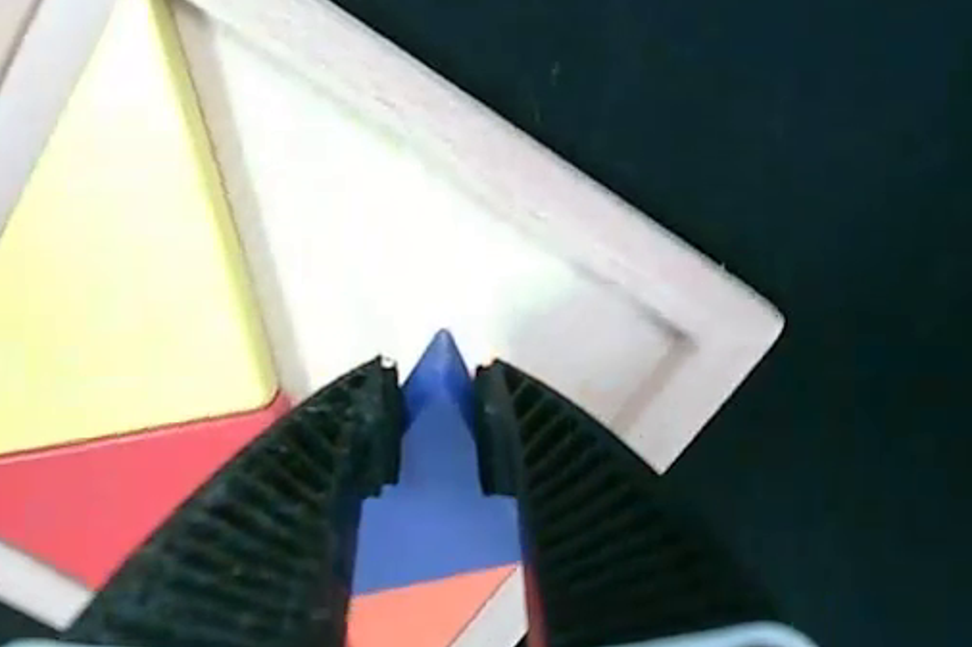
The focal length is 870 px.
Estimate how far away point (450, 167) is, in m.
0.15
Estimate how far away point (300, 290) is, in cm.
15.2
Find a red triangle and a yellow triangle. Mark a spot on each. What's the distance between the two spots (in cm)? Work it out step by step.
Red triangle: pixel (85, 498), depth ~ 16.0 cm
Yellow triangle: pixel (102, 285), depth ~ 15.0 cm
Offset across the image ~ 4.0 cm
Depth offset = 16.0 - 15.0 = 1.0 cm
Straight-line distance = sqrt(offset across the image**2 + depth offset**2) = sqrt(4.0**2 + 1.0**2) = 4.1 cm
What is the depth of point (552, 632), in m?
0.08
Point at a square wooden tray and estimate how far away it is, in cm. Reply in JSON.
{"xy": [448, 114], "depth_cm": 14.2}
